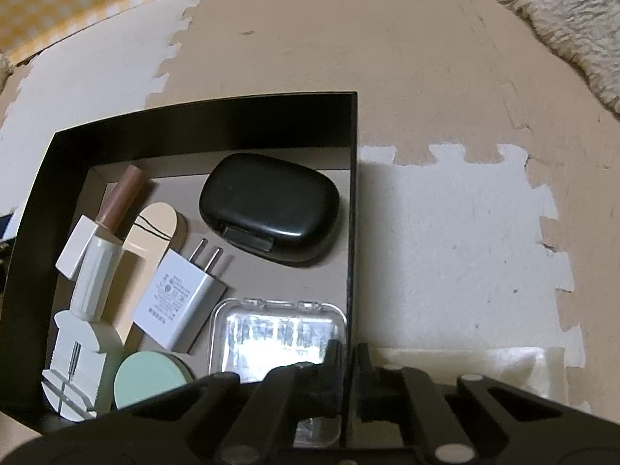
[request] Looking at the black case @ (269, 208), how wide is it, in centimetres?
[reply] approx. 5.4 centimetres
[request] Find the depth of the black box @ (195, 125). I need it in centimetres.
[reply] approx. 18.1 centimetres
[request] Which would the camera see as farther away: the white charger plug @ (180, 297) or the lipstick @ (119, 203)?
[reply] the lipstick
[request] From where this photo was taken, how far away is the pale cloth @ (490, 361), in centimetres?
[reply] approx. 18.0 centimetres
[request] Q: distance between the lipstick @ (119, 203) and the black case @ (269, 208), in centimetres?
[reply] approx. 11.2 centimetres
